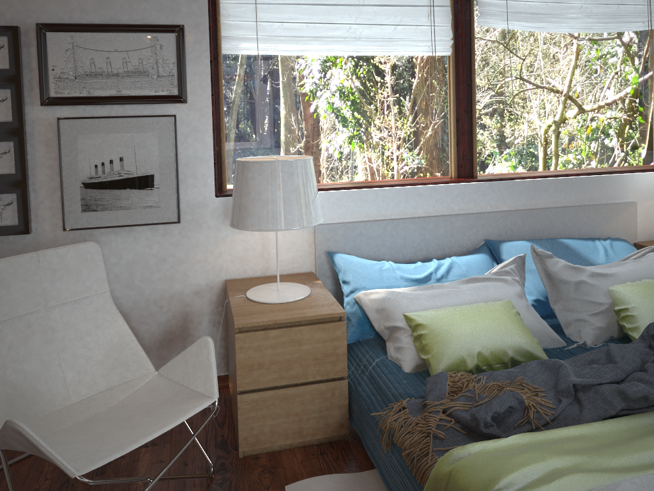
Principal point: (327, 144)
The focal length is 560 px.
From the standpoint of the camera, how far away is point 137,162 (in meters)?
2.52

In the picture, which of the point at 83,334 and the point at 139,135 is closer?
the point at 83,334

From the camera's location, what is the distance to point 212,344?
2005mm

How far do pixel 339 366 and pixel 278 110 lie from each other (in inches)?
50.3

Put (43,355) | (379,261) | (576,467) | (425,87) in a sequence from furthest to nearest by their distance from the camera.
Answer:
(425,87)
(379,261)
(43,355)
(576,467)

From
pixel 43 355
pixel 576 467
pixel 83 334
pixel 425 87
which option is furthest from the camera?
pixel 425 87

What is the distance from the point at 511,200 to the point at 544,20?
1.03 metres

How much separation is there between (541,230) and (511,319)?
1.00 m

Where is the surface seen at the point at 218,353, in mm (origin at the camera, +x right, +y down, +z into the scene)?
(-520, 1002, 2676)

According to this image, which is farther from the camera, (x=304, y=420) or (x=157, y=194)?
(x=157, y=194)

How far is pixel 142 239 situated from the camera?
8.46 feet

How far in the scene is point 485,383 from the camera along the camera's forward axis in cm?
185

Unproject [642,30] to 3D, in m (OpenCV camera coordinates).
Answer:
(1.89, -0.68, 3.34)

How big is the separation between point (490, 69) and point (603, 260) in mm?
1158

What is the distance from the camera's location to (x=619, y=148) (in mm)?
3333

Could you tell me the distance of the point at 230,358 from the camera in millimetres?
2465

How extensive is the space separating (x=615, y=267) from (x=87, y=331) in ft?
7.61

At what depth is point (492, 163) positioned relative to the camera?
3.14 m

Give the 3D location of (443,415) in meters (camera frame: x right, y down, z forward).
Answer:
(0.36, 0.84, 1.72)

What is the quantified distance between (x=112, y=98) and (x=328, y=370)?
1488 mm

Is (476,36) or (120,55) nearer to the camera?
(120,55)

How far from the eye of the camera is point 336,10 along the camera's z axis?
2.87 metres

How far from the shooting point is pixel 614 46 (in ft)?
10.8
